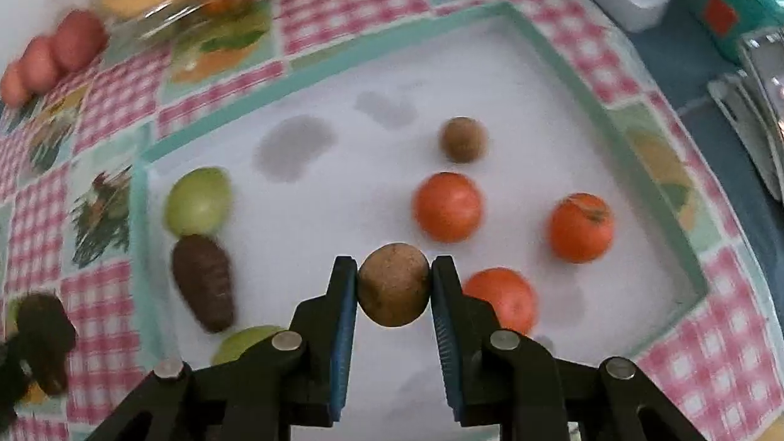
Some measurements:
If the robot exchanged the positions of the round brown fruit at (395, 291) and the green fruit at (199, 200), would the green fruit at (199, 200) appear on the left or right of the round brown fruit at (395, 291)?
right
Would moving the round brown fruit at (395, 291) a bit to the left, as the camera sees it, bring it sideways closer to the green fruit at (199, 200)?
yes
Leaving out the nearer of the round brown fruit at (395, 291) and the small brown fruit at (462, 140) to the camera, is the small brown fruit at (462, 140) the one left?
yes
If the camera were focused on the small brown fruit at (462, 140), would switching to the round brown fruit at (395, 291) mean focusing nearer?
yes
